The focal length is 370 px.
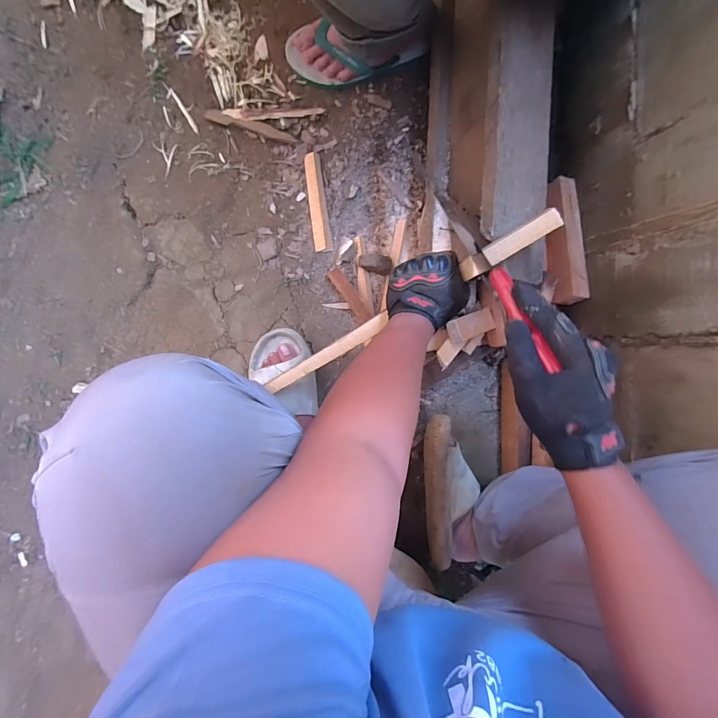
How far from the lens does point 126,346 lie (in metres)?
0.676

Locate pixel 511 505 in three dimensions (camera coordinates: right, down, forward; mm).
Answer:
(251, 240, 613)

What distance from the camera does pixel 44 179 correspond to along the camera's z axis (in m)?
0.654

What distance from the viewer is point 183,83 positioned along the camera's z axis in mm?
669

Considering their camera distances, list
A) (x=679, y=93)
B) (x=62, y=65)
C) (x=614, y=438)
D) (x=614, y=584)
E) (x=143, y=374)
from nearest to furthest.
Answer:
1. (x=143, y=374)
2. (x=614, y=584)
3. (x=614, y=438)
4. (x=679, y=93)
5. (x=62, y=65)

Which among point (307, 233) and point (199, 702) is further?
point (307, 233)

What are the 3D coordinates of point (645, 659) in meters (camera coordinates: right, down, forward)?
(0.215, 0.225, 0.279)

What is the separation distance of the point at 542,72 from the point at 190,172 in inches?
23.95

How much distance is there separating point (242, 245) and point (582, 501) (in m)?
0.650

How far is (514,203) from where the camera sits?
1.786 ft

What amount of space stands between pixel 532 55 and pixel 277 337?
0.597 m

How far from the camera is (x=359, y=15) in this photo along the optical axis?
21.52 inches

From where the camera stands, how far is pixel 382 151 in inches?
28.64

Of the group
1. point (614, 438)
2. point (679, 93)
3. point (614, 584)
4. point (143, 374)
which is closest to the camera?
point (143, 374)

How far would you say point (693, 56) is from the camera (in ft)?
1.710

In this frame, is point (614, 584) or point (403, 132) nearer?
point (614, 584)

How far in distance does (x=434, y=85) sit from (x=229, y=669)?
818 millimetres

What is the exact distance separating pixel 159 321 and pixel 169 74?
0.437 meters

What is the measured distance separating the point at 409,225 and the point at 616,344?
0.430 metres

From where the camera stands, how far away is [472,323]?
2.177ft

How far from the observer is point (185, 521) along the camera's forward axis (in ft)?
0.685

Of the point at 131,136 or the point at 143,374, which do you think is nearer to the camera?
the point at 143,374

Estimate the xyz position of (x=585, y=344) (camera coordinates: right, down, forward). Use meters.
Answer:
(0.204, -0.013, 0.337)
